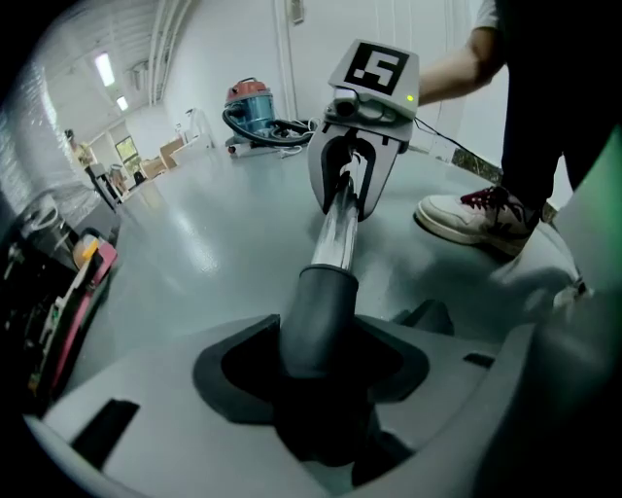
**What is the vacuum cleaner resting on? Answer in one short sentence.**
The vacuum cleaner is resting on the floor.

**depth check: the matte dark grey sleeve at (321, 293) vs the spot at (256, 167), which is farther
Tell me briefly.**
Looks like the spot at (256, 167).

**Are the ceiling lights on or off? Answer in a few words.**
They are on.

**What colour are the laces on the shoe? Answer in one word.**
Red

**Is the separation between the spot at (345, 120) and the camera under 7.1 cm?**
No.

